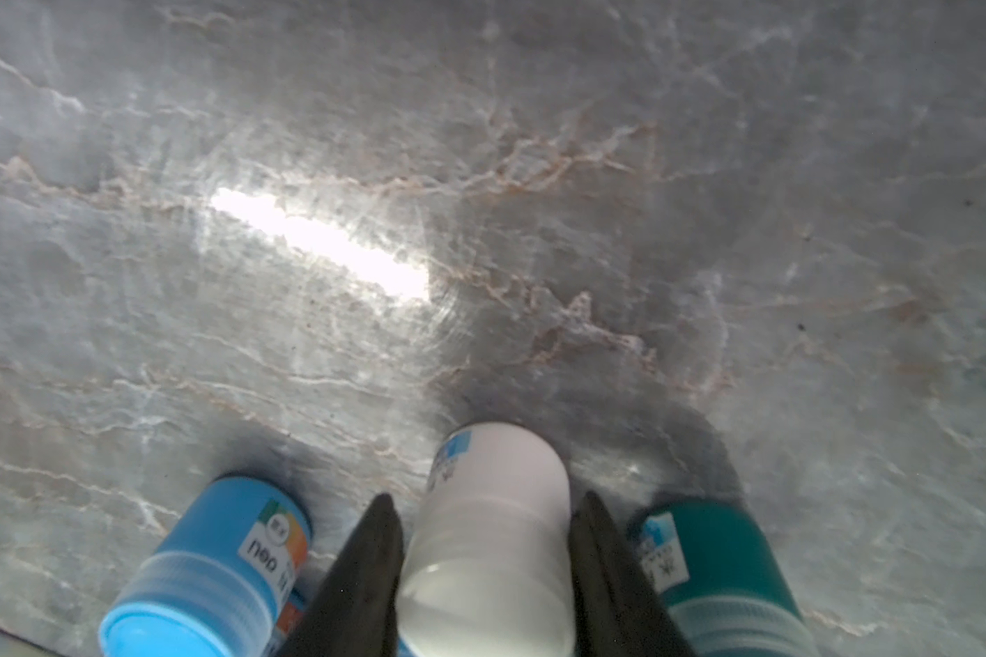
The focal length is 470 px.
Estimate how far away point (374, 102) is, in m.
0.09
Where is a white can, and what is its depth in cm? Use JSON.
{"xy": [487, 584], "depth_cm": 7.5}
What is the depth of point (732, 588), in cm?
9.1
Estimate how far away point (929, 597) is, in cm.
11.1
